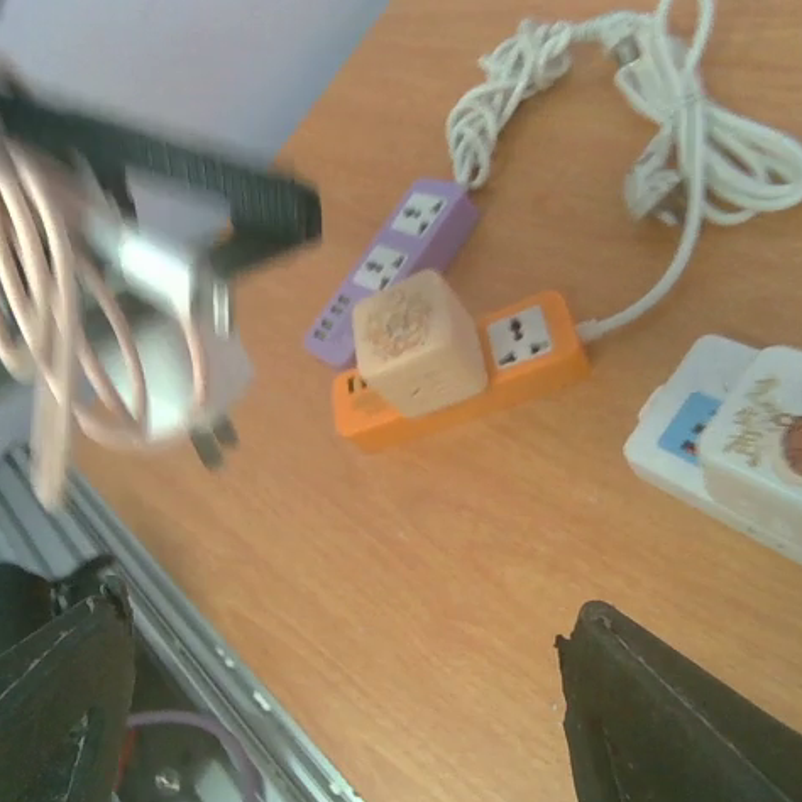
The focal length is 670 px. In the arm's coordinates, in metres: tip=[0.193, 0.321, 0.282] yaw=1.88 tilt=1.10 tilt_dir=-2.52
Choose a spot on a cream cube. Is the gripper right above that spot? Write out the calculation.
Cream cube: pixel (418, 339)
Where the gripper would land: (659, 758)
Offset right in the image ≈ -0.060 m
Offset up in the image ≈ 0.189 m
Image right, in the arm's axes = (cos(yaw), sin(yaw)) = (cos(1.88), sin(1.88)) = (-0.304, 0.953)
Image up, in the arm's axes = (-sin(yaw), cos(yaw)) = (-0.953, -0.304)
Move = offset right × image right + offset up × image up = -0.060 × (-0.304, 0.953) + 0.189 × (-0.953, -0.304) = (-0.162, -0.115) m
New position = tip + move = (0.193, 0.321) + (-0.162, -0.115) = (0.031, 0.206) m
Length of the move = √((-0.162)² + (-0.115)²) = 0.199 m
Lined up (within 0.02 m)? 0.199 ≥ 0.02, so no
